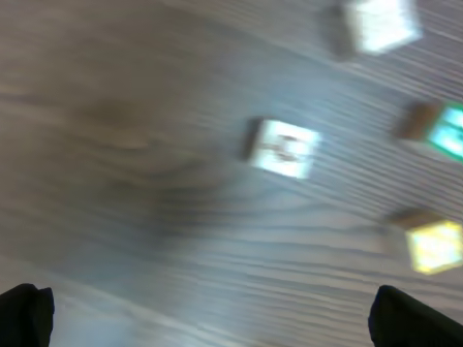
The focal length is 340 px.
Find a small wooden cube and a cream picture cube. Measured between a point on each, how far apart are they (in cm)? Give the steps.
Small wooden cube: at (428, 238), depth ≈ 21.8 cm
Cream picture cube: at (285, 143), depth ≈ 20.8 cm
Offset across the image ≈ 11.4 cm
Depth offset = 21.8 − 20.8 = 1.0 cm
Distance = √(offset across the image² + depth offset²) = √(11.4² + 1.0²) = 11.4 cm
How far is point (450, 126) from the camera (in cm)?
20.4
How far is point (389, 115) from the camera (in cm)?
23.4
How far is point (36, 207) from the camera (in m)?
0.245
